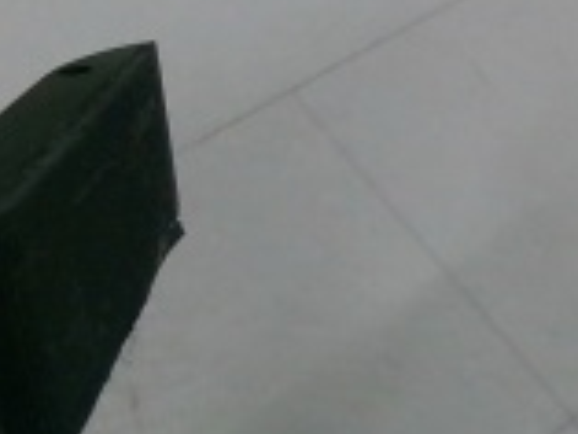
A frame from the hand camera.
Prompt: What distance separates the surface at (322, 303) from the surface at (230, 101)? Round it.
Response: About 5 centimeters

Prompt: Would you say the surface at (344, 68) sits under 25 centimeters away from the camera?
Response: Yes

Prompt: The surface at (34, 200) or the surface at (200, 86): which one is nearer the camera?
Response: The surface at (34, 200)

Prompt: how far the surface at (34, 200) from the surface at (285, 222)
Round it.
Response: About 10 centimeters

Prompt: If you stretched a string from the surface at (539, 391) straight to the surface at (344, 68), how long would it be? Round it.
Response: About 9 centimeters

